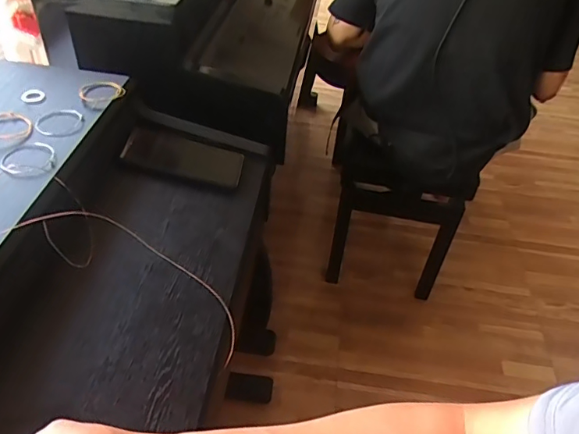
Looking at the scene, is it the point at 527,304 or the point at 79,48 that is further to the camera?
the point at 527,304

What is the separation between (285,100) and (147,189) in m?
0.32

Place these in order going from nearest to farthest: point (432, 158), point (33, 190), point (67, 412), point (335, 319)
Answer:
point (67, 412), point (33, 190), point (432, 158), point (335, 319)

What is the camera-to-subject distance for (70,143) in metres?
0.57

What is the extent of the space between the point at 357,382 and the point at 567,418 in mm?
1130

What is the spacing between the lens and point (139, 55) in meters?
0.84

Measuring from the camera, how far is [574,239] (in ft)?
6.62

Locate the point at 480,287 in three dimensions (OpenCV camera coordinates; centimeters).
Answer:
(67.1, 24.8, 168.0)

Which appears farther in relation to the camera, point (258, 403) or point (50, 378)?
point (258, 403)

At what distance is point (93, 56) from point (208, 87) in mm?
252

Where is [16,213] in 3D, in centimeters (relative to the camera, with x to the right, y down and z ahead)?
(-25.8, -0.3, 45.2)

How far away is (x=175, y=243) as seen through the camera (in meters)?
0.56

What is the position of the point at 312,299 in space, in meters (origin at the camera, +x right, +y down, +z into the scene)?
(0.074, 0.266, 1.542)

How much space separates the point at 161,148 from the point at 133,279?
243 mm

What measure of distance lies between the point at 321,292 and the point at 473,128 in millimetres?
729

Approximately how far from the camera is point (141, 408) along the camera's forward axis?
0.42 m

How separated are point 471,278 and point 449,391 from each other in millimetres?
468

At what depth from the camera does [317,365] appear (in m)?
1.40

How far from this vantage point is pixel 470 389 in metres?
1.39

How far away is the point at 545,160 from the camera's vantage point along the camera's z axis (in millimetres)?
2526

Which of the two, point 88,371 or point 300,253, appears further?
point 300,253

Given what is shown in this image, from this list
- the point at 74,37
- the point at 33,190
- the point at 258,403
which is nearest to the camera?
the point at 33,190

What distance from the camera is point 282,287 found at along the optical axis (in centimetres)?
152.9
